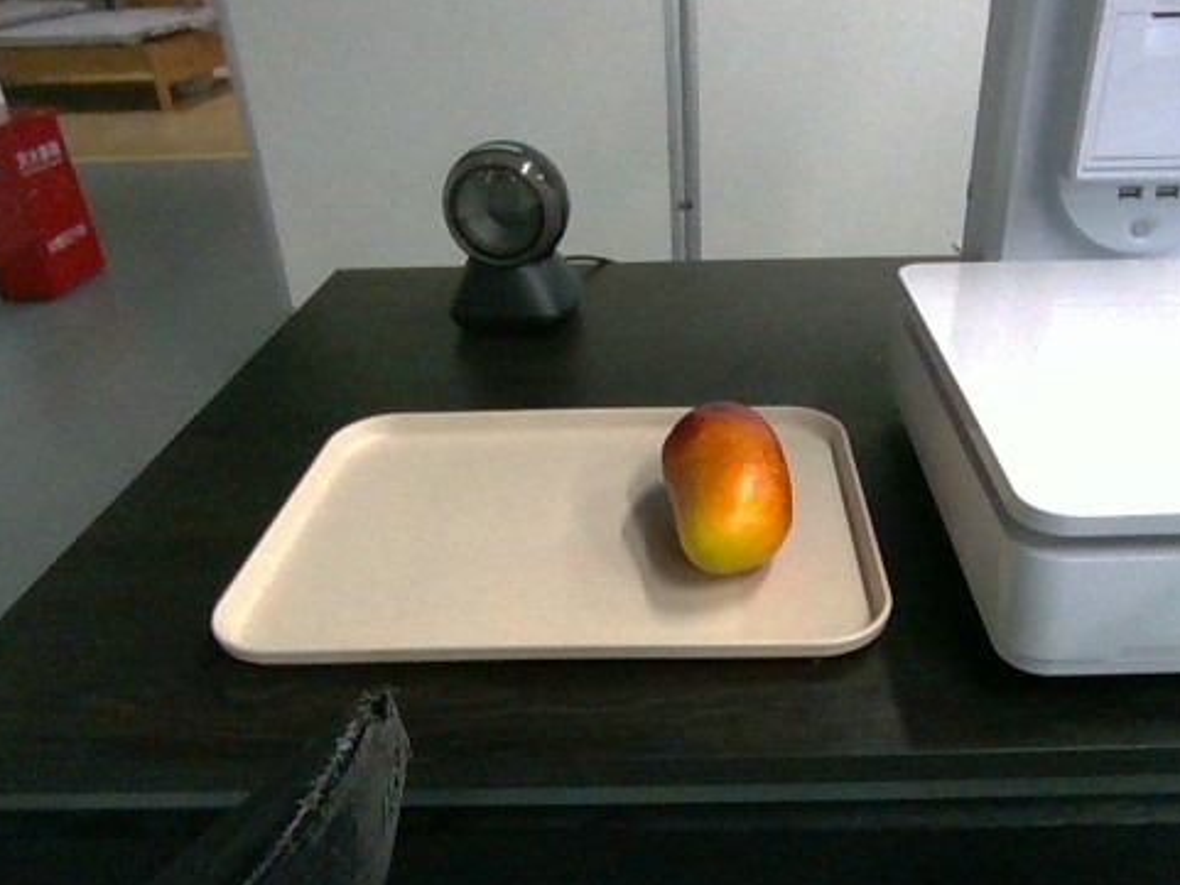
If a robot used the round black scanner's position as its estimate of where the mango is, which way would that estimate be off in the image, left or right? left
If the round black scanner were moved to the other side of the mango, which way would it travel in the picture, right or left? right
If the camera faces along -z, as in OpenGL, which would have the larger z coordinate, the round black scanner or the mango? the mango
